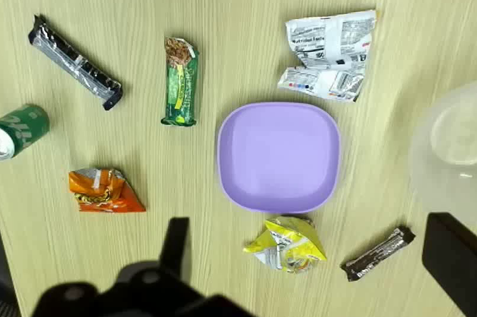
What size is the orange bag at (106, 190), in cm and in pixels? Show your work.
Real size ~ 9.8 cm
Edge pixels: (69, 190), (132, 190)
Size in pixels = 132 - 69 = 63 px
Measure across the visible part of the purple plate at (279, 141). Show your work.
Real size ~ 18.6 cm
Edge pixels: (217, 157), (338, 157)
Size in pixels = 338 - 217 = 121 px
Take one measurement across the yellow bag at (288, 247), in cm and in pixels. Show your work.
Real size ~ 9.5 cm
Edge pixels: (275, 269), (306, 220)
Size in pixels = sqrt((306 - 275)**2 + (269 - 220)**2) = 58 px
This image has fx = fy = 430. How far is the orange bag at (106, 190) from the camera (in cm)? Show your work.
Depth = focal length * real size / size in pixels = 430 * 9.8 / 63 = 66.9 cm
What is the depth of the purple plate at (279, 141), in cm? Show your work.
Depth = focal length * real size / size in pixels = 430 * 18.6 / 121 = 66.1 cm
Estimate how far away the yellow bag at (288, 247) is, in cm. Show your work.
Depth = focal length * real size / size in pixels = 430 * 9.5 / 58 = 70.4 cm
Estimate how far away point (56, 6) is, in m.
0.619
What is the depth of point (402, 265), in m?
0.755
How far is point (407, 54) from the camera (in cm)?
59.2
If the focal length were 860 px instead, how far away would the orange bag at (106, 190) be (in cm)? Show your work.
Depth = focal length * real size / size in pixels = 860 * 9.8 / 63 = 133.8 cm
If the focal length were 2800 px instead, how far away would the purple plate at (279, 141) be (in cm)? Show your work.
Depth = focal length * real size / size in pixels = 2800 * 18.6 / 121 = 430.4 cm
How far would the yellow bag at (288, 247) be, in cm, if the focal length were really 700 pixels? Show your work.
Depth = focal length * real size / size in pixels = 700 * 9.5 / 58 = 114.7 cm
